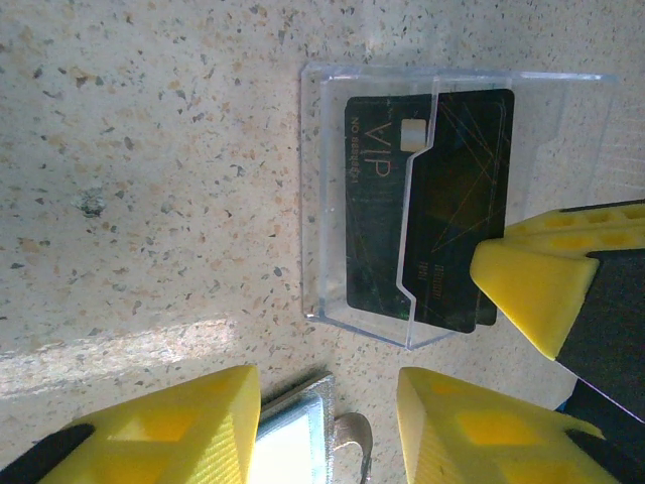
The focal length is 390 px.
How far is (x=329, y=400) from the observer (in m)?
0.199

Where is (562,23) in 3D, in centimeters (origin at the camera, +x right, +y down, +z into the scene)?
(15.3, -13.8, 24.6)

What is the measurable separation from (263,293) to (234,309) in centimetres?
1.3

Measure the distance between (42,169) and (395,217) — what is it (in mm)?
112

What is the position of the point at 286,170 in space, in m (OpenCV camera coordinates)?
(-0.014, -0.027, 0.149)

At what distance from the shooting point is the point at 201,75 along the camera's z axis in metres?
0.119

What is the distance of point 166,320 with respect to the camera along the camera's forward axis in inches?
5.34

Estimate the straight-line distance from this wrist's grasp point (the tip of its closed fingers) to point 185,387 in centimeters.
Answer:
3.3

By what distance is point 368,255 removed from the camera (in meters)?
0.159

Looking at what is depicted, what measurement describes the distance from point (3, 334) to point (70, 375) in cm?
2.3

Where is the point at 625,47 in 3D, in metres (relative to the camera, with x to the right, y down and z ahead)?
(0.251, -0.160, 0.323)

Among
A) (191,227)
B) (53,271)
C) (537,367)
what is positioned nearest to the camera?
(53,271)

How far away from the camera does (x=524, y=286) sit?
0.411ft

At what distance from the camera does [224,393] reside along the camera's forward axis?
74 millimetres

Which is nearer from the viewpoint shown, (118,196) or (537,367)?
(118,196)

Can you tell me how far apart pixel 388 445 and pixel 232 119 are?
0.239 m

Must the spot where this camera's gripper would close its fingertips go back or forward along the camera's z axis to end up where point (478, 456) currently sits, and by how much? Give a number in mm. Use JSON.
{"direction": "back", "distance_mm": 38}

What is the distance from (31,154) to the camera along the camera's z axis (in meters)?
0.099

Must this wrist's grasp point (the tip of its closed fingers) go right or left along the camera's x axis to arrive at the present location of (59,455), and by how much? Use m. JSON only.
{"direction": "left", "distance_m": 0.039}

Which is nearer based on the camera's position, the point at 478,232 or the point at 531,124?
the point at 478,232

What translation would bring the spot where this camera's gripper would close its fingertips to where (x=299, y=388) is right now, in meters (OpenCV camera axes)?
(-0.012, 0.034, 0.089)

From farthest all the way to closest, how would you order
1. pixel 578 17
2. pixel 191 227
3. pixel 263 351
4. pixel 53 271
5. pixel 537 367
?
1. pixel 537 367
2. pixel 578 17
3. pixel 263 351
4. pixel 191 227
5. pixel 53 271

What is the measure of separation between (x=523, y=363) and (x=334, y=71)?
37.5 centimetres

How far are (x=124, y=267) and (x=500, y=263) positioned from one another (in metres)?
0.122

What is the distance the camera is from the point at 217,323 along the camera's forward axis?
0.490 ft

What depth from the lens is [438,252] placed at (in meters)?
0.146
